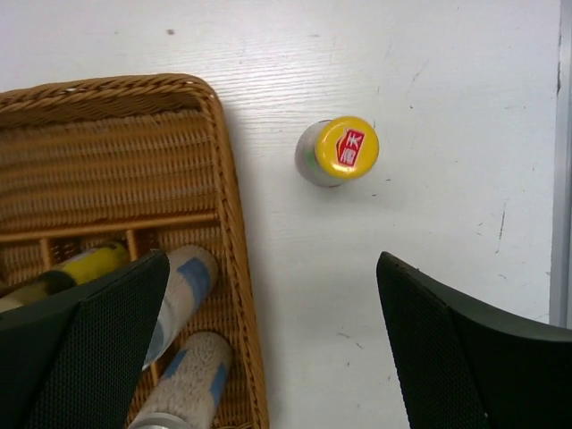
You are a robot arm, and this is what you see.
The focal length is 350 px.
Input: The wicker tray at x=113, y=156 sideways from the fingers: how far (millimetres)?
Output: 176 mm to the left, approximately.
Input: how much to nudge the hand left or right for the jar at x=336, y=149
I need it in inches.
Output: My estimate is 1.2 in to the right.
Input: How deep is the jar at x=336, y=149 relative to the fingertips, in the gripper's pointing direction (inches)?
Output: 2.4 in from the fingertips.
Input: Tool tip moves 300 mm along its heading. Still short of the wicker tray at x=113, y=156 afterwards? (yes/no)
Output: No.
